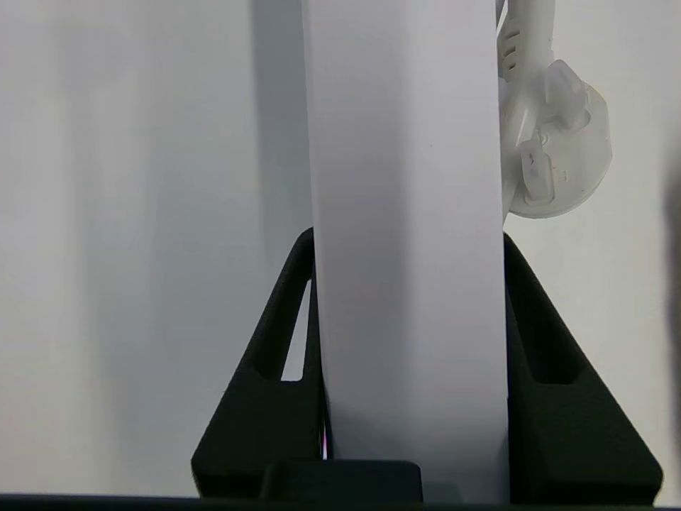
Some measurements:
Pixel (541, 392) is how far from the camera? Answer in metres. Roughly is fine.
0.08 meters
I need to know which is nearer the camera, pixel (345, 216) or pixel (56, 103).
Pixel (345, 216)
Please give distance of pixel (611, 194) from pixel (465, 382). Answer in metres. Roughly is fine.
0.14 meters
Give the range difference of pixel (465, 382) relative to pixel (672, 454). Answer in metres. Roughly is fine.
-0.11 meters
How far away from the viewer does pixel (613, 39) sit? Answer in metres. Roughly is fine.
0.17 meters
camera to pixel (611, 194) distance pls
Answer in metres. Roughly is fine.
0.18 meters
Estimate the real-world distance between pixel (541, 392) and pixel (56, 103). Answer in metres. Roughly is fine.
0.15 meters
